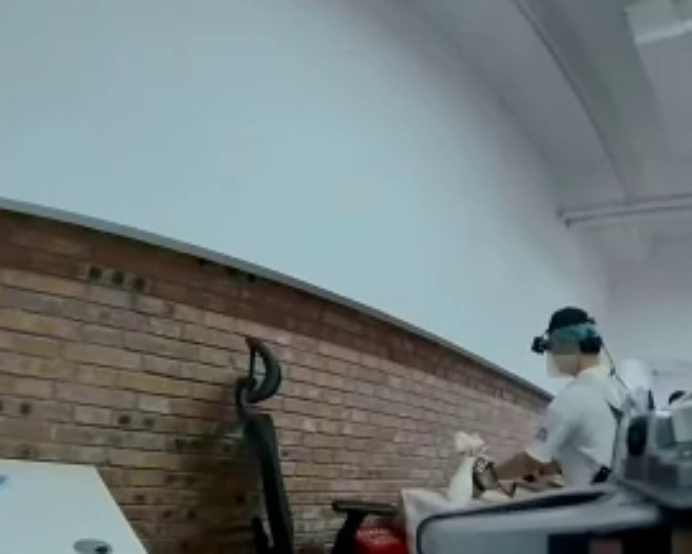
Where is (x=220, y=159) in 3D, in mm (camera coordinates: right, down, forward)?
(-337, -356, 1136)

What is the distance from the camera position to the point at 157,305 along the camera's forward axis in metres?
1.052

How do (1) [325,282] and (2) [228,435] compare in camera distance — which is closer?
(2) [228,435]

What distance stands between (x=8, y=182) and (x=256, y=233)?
689 mm

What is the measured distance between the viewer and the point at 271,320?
52.77 inches

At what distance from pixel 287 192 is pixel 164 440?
87.1cm

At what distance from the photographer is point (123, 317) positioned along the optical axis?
0.972 meters

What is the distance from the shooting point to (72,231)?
91.4 centimetres

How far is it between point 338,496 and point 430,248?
111.6 cm

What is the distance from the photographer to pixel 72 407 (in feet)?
2.660

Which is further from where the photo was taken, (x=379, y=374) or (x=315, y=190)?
(x=379, y=374)

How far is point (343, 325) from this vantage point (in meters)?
1.584

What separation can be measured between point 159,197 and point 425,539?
3.360 ft

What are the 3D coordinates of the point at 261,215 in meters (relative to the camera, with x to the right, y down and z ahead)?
(-0.242, -0.190, 1.203)

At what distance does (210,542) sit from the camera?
102.7 centimetres

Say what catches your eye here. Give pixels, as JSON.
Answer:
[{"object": "person", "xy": [586, 419]}]

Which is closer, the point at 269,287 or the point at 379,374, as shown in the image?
the point at 269,287

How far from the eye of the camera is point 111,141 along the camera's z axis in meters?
0.906
